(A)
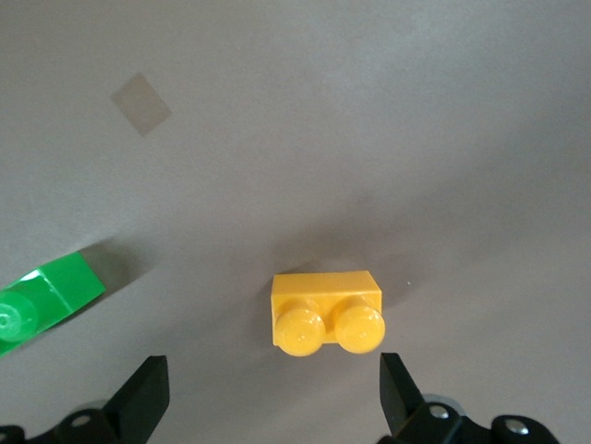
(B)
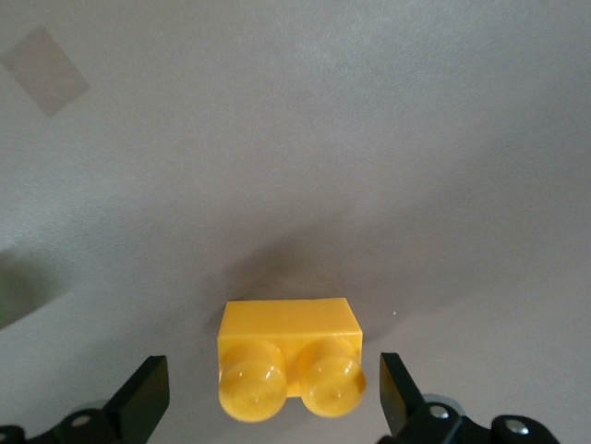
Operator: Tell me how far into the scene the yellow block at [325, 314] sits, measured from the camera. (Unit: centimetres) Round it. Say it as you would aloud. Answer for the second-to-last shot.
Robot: Twenty centimetres
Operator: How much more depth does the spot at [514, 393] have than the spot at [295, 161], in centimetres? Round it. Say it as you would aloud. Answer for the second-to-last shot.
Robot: Three centimetres
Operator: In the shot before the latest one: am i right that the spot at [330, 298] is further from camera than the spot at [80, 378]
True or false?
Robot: False
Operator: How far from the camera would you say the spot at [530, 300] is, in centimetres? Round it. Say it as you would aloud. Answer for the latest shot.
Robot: Twenty centimetres
